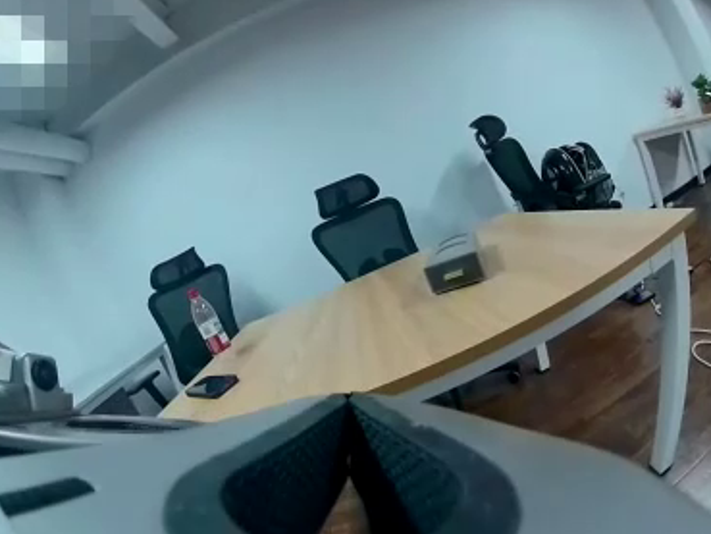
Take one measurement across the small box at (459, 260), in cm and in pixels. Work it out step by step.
True span ≈ 11.9 cm
Edge pixels: (425, 271), (480, 254)
Apparent span = √((480 - 425)² + (271 - 254)²) = 58 px
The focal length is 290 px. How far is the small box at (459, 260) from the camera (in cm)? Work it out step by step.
Depth = focal length · true span / apparent span = 290 · 11.9 / 58 = 59.5 cm
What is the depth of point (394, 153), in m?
1.836
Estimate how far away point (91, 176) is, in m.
1.845
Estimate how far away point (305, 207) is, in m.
1.880
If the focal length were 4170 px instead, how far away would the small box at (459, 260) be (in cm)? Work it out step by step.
Depth = focal length · true span / apparent span = 4170 · 11.9 / 58 = 855.6 cm
